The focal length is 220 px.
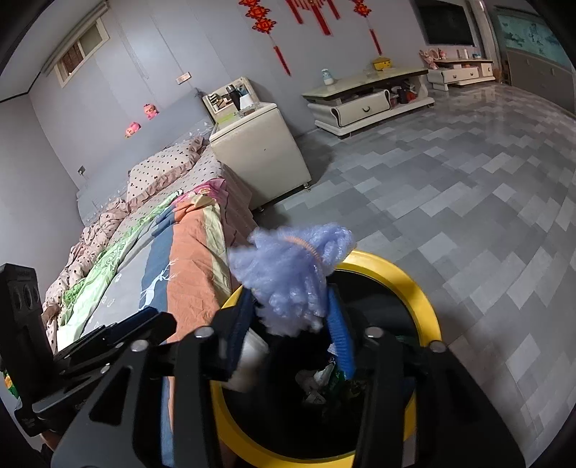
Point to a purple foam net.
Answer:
[292, 274]

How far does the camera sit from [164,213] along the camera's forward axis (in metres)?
0.77

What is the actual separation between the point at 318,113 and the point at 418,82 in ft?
4.04

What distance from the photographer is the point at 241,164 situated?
1258mm

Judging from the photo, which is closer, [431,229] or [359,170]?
[431,229]

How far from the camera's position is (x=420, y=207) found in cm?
95.2

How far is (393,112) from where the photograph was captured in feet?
5.62

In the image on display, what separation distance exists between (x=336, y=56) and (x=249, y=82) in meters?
1.04

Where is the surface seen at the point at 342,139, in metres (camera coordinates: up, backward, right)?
(0.847, -1.832, 0.475)

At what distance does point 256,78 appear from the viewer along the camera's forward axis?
1868 millimetres

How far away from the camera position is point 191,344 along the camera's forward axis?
0.07 m

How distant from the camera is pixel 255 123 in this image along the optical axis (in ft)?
3.74

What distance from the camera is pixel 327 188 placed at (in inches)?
54.45

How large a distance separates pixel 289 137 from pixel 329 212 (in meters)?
0.51

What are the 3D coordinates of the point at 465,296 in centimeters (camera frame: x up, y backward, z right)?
(-21.9, -57.5, 62.1)

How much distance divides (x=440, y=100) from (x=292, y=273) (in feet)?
9.70

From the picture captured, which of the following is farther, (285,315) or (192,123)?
(192,123)

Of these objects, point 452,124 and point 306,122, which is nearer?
point 452,124
